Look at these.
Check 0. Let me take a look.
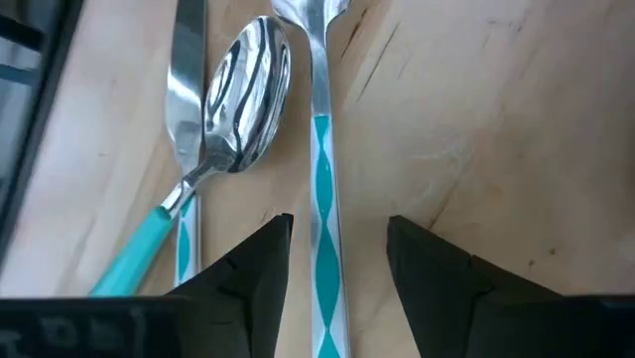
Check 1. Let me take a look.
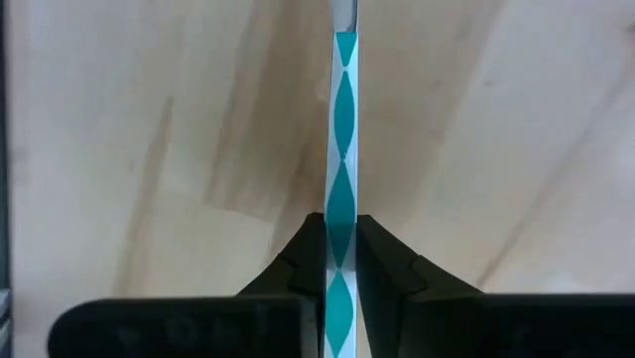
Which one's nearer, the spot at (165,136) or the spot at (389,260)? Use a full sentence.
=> Between the spot at (389,260) and the spot at (165,136), the nearer to the camera turns out to be the spot at (389,260).
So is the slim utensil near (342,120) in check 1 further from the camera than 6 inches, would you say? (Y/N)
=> N
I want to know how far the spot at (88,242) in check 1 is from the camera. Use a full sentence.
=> Relative to the camera, the spot at (88,242) in check 1 sits at a depth of 4.8 inches.
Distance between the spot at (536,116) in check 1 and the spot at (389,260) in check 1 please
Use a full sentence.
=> The distance of the spot at (536,116) in check 1 from the spot at (389,260) in check 1 is about 2.8 inches.
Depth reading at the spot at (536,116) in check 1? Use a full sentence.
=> Seen from the camera, the spot at (536,116) in check 1 lies at a depth of 4.0 inches.
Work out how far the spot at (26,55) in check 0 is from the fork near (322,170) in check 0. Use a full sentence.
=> The fork near (322,170) in check 0 lies at a distance from the spot at (26,55) in check 0 of about 6.5 inches.
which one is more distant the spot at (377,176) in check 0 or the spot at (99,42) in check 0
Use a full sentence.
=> Ranking the spot at (377,176) in check 0 and the spot at (99,42) in check 0 by depth, the farther comes out as the spot at (99,42) in check 0.
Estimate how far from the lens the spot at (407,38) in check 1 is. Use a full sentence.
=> The depth of the spot at (407,38) in check 1 is 3.7 inches.
